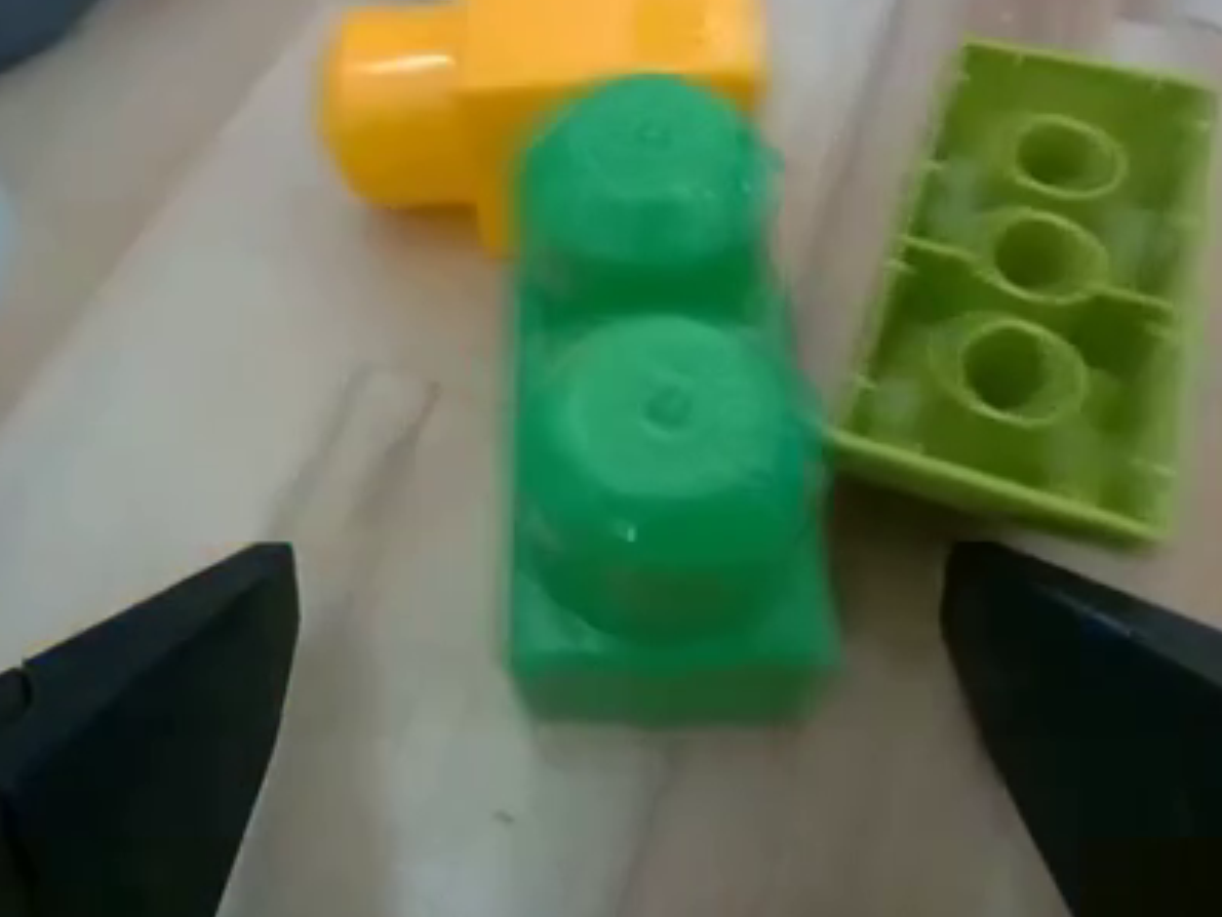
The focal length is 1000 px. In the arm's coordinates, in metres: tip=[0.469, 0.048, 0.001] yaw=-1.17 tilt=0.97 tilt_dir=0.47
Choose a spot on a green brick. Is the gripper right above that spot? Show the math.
Green brick: at (663, 453)
Going straight down, the gripper lands at: (637, 588)
Gap right in the image ≈ 0.003 m
Gap up in the image ≈ -0.002 m
Image right, in the arm's axes = (cos(yaw), sin(yaw)) = (cos(-1.17), sin(-1.17)) = (0.390, -0.921)
Image up, in the arm's axes = (-sin(yaw), cos(yaw)) = (0.921, 0.390)
Move = gap right × image right + gap up × image up = 0.003 × (0.390, -0.921) + (-0.002) × (0.921, 0.390) = (-0.001, -0.004) m
Goal = tip + move = (0.469, 0.048) + (-0.001, -0.004) = (0.468, 0.044) m
Distance to move = √((-0.001)² + (-0.004)²) = 0.004 m
Lined up (within 0.02 m)? 0.004 < 0.02, so yes
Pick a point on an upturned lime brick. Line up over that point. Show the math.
Upturned lime brick: at (1032, 287)
Going straight down, the gripper lands at: (637, 588)
Gap right in the image ≈ 0.047 m
Gap up in the image ≈ 0.028 m
Image right, in the arm's axes = (cos(yaw), sin(yaw)) = (cos(-1.17), sin(-1.17)) = (0.390, -0.921)
Image up, in the arm's axes = (-sin(yaw), cos(yaw)) = (0.921, 0.390)
Move = gap right × image right + gap up × image up = 0.047 × (0.390, -0.921) + 0.028 × (0.921, 0.390) = (0.044, -0.032) m
Goal = tip + move = (0.469, 0.048) + (0.044, -0.032) = (0.513, 0.016) m
Distance to move = √(0.044² + (-0.032)²) = 0.054 m
Already lined up (within 0.02 m)? 0.054 ≥ 0.02, so no
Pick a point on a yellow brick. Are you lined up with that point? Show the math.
Yellow brick: at (555, 44)
Going straight down, the gripper lands at: (637, 588)
Gap right in the image ≈ -0.005 m
Gap up in the image ≈ 0.059 m
Image right, in the arm's axes = (cos(yaw), sin(yaw)) = (cos(-1.17), sin(-1.17)) = (0.390, -0.921)
Image up, in the arm's axes = (-sin(yaw), cos(yaw)) = (0.921, 0.390)
Move = gap right × image right + gap up × image up = -0.005 × (0.390, -0.921) + 0.059 × (0.921, 0.390) = (0.052, 0.028) m
Goal = tip + move = (0.469, 0.048) + (0.052, 0.028) = (0.521, 0.076) m
Distance to move = √(0.052² + 0.028²) = 0.059 m
Lined up (within 0.02 m)? 0.059 ≥ 0.02, so no
